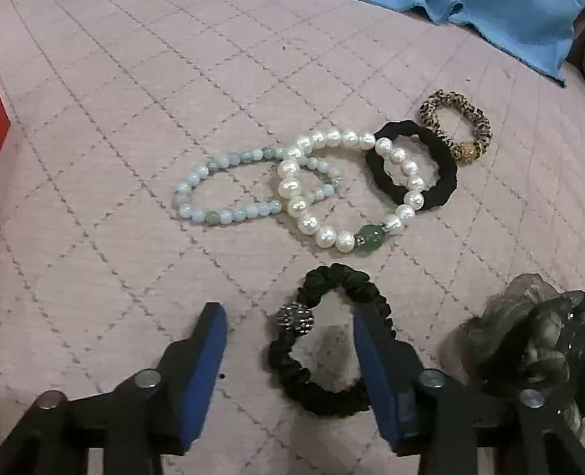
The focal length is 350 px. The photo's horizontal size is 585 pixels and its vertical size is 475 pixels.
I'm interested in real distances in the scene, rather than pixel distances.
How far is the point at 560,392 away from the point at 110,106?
23.8 centimetres

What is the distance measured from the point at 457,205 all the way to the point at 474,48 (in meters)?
0.236

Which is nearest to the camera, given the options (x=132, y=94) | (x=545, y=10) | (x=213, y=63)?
(x=132, y=94)

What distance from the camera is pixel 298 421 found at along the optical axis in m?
0.112

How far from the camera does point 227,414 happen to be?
0.108 metres

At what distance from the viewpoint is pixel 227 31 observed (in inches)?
7.80

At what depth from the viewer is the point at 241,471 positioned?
0.099 m

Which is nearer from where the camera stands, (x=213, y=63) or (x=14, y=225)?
(x=14, y=225)

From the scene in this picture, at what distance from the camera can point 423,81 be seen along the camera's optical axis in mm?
224

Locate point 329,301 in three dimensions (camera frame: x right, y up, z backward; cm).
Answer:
(1.5, -2.6, -13.7)

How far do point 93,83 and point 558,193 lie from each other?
0.332 m

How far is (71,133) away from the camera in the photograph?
138 millimetres

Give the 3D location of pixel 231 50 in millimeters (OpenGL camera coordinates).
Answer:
(-38, 115, -189)

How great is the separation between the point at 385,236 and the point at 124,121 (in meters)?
0.139

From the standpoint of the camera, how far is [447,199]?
172 mm

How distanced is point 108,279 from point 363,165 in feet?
0.432

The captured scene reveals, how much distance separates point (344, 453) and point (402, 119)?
183mm

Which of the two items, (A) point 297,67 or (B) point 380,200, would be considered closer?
(B) point 380,200

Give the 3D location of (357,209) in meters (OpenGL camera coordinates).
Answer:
(0.031, 0.013, -0.160)

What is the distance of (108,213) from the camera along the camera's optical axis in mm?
128

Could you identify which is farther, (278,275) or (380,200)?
(380,200)

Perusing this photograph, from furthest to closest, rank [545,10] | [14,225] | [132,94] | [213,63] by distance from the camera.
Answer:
[545,10], [213,63], [132,94], [14,225]

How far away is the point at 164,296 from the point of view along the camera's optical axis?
12.1cm
